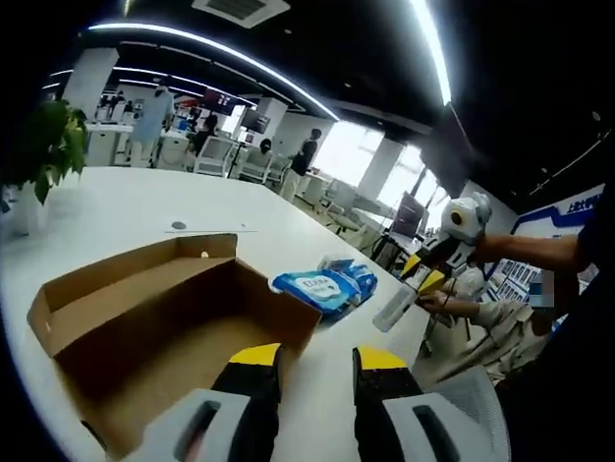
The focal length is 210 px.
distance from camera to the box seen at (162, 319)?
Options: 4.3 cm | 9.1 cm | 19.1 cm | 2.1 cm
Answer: 19.1 cm
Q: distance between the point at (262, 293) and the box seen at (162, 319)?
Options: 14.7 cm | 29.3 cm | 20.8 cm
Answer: 14.7 cm
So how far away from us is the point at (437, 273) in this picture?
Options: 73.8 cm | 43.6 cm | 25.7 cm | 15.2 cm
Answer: 25.7 cm
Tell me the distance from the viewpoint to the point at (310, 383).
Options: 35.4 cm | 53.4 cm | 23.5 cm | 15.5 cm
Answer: 23.5 cm
